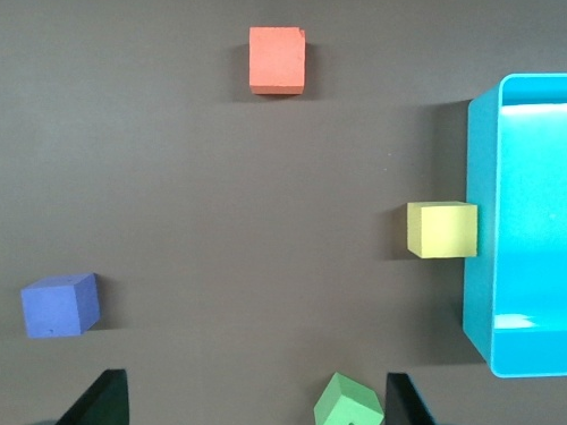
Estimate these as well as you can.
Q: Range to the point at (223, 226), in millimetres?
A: 552 millimetres
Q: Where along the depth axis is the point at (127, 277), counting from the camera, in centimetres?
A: 55.9 centimetres
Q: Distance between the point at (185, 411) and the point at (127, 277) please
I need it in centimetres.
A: 19.7 centimetres
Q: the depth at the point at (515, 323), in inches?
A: 22.1 inches
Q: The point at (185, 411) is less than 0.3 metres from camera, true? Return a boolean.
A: false
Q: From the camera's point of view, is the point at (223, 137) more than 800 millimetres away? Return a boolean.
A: false
